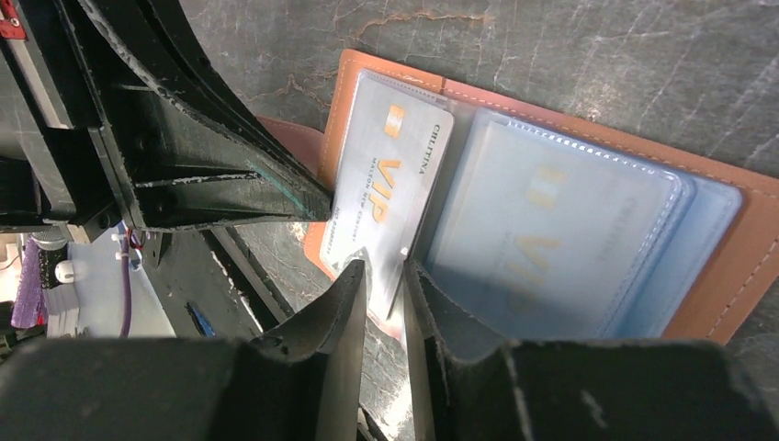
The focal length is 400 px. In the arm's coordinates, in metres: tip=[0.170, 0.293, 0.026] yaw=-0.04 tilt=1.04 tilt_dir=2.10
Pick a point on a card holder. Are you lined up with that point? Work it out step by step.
Card holder: at (737, 276)
Going straight down, the gripper lands at: (412, 261)
Offset right in the image ≈ 0.100 m
Offset up in the image ≈ 0.008 m, after correcting for the viewing angle (in raw pixels, the point is below the landing spot)
Image right, in the arm's axes = (cos(yaw), sin(yaw)) = (cos(-0.04), sin(-0.04)) = (0.999, -0.040)
Image up, in the arm's axes = (-sin(yaw), cos(yaw)) = (0.040, 0.999)
Move = offset right × image right + offset up × image up = 0.100 × (0.999, -0.040) + 0.008 × (0.040, 0.999) = (0.100, 0.004) m
Goal = tip + move = (0.170, 0.293) + (0.100, 0.004) = (0.270, 0.297) m
Length of the move = √(0.100² + 0.004²) = 0.100 m
Lined up (within 0.02 m)? 0.100 ≥ 0.02, so no
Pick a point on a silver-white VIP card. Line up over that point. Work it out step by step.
Silver-white VIP card: at (399, 130)
Going straight down, the gripper lands at: (412, 261)
Offset right in the image ≈ 0.003 m
Offset up in the image ≈ 0.051 m
Image right, in the arm's axes = (cos(yaw), sin(yaw)) = (cos(-0.04), sin(-0.04)) = (0.999, -0.040)
Image up, in the arm's axes = (-sin(yaw), cos(yaw)) = (0.040, 0.999)
Move = offset right × image right + offset up × image up = 0.003 × (0.999, -0.040) + 0.051 × (0.040, 0.999) = (0.005, 0.051) m
Goal = tip + move = (0.170, 0.293) + (0.005, 0.051) = (0.175, 0.344) m
Length of the move = √(0.005² + 0.051²) = 0.051 m
Already lined up (within 0.02 m)? 0.051 ≥ 0.02, so no
